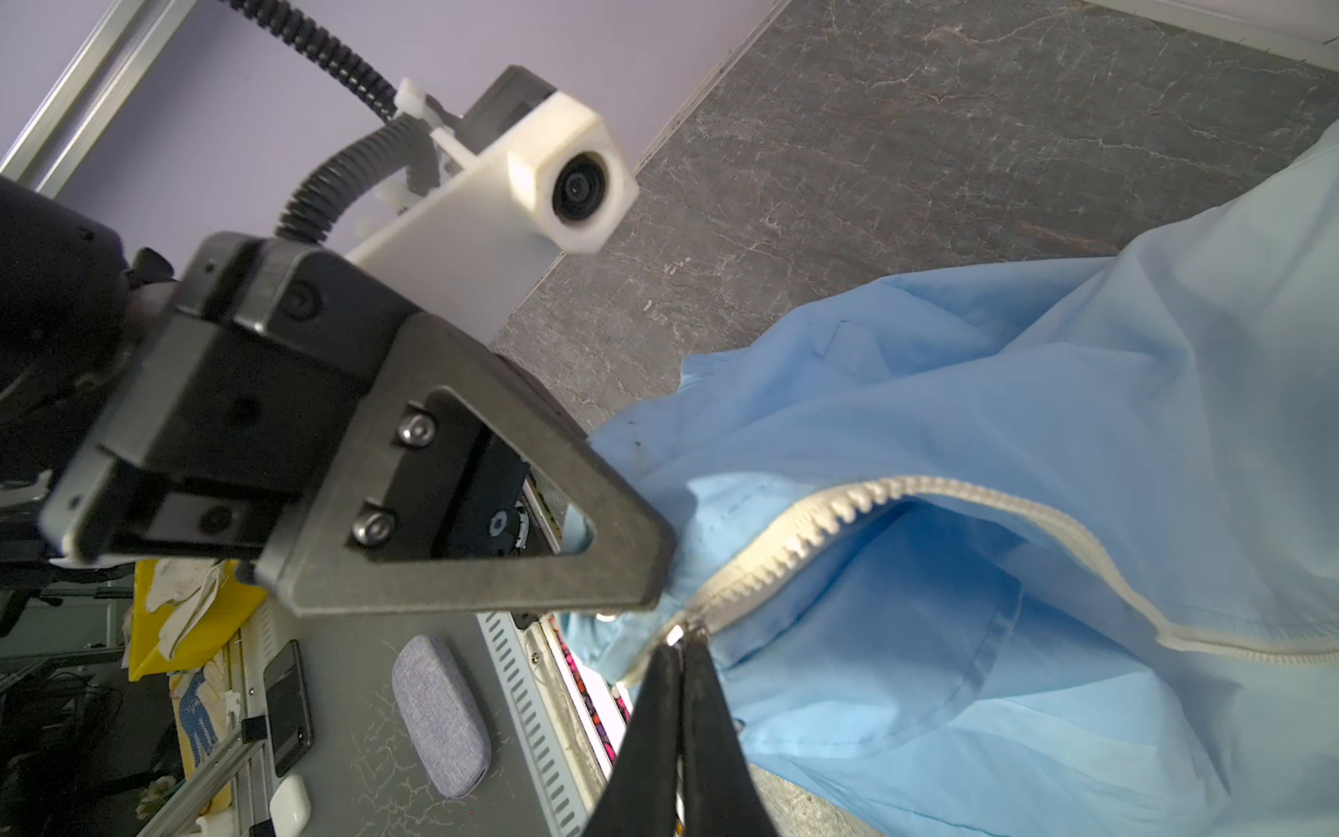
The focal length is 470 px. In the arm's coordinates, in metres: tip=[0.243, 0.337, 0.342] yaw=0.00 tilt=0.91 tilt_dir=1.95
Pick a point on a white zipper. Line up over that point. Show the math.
White zipper: at (746, 582)
Spot straight below the gripper: (850, 609)
Error right in the image ≈ 0.017 m (measured in the arm's xy plane; from this camera angle, the point appears left of the landing spot)
Error up in the image ≈ 0.016 m
Image right, in the arm's axes = (cos(yaw), sin(yaw)) = (cos(0.00), sin(0.00)) = (1.000, 0.000)
Image up, in the arm's axes = (-sin(yaw), cos(yaw)) = (0.000, 1.000)
Move = error right * image right + error up * image up = 0.017 * (1.000, 0.000) + 0.016 * (0.000, 1.000) = (0.017, 0.016) m
Goal = tip + move = (0.243, 0.337) + (0.017, 0.016) = (0.260, 0.353) m
Length of the move = sqrt(0.017^2 + 0.016^2) = 0.023 m
Lined up before the move (within 0.02 m)? 0.023 >= 0.02, so no
